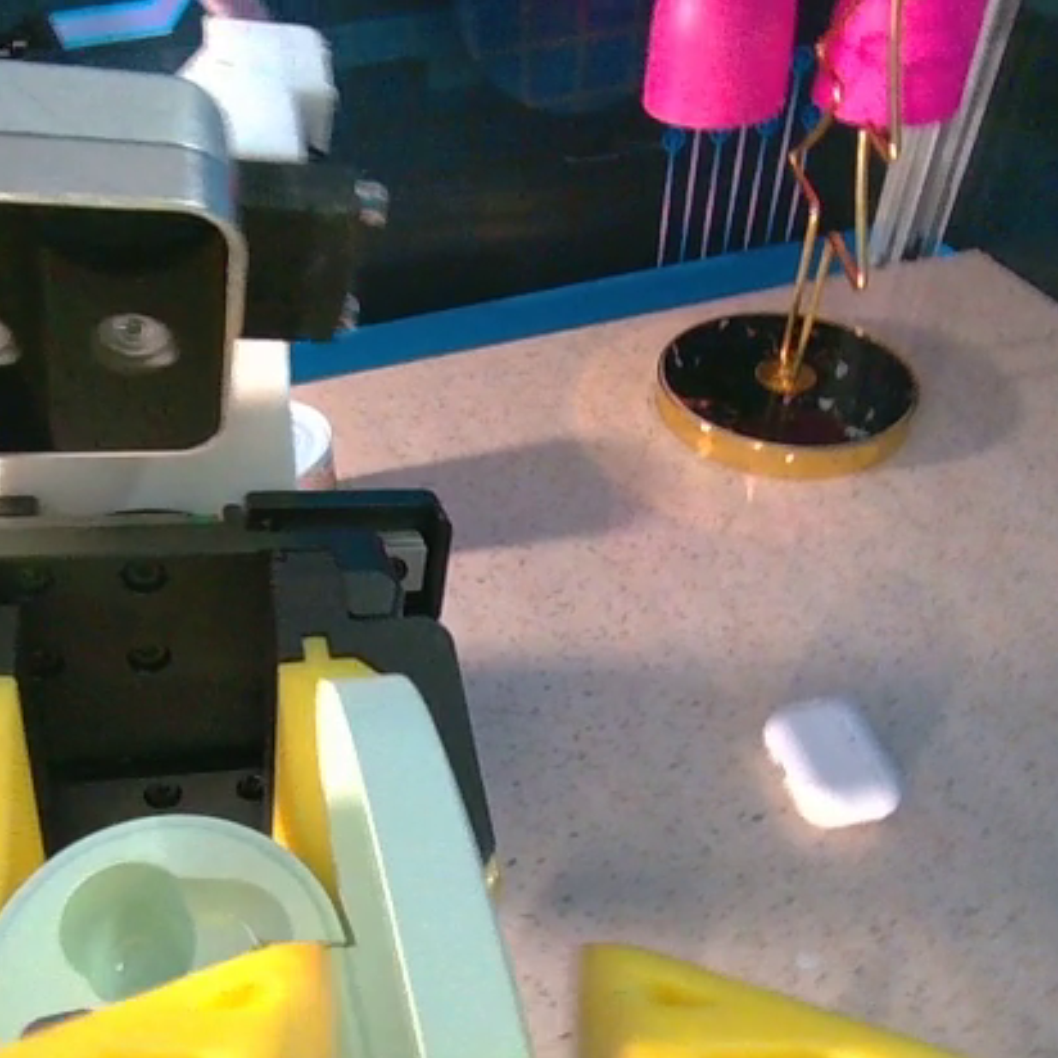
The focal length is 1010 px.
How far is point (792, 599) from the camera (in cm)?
51.0
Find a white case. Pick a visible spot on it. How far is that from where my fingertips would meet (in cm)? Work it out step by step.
Where the fingertips would meet: at (452, 995), depth ≈ 9.3 cm
White case: at (841, 779), depth ≈ 41.1 cm
Forward = object depth − fingertip depth = 41.1 − 9.3 = 31.8 cm
Right of the fingertips ≈ 16.4 cm
Down from the fingertips ≈ 3.0 cm
Straight-line distance = √(forward² + right² + down²) = √(31.8² + 16.4² + 3.0²) = 35.9 cm
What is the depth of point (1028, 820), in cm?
41.5
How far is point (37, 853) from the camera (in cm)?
13.4
